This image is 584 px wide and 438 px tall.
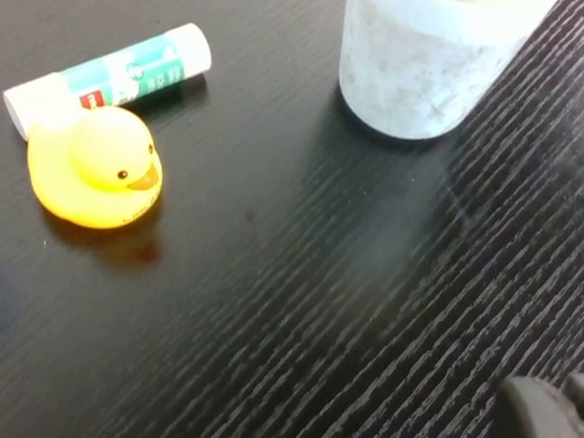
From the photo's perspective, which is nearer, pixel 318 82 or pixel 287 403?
pixel 287 403

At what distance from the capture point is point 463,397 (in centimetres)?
26.1

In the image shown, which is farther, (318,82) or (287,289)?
(318,82)

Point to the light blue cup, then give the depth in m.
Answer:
[419,52], 0.268 m

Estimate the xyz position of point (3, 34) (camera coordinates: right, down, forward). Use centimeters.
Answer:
(-12.6, -8.0, 33.0)

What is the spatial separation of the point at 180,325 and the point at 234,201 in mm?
57

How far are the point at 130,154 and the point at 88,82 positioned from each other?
56 millimetres

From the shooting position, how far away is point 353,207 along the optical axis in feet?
0.987

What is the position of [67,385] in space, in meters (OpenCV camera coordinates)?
(-0.074, 0.055, 0.245)

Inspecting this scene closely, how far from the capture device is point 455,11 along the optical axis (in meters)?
0.245

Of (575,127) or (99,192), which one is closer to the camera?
(99,192)

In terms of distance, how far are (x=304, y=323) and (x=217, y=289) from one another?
34mm

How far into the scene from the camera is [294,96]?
330mm

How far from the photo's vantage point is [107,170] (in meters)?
0.253

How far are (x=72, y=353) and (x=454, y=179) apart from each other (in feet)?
0.546

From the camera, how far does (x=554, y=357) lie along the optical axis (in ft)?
0.901

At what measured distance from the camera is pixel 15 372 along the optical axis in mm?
245

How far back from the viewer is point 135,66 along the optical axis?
0.300 meters
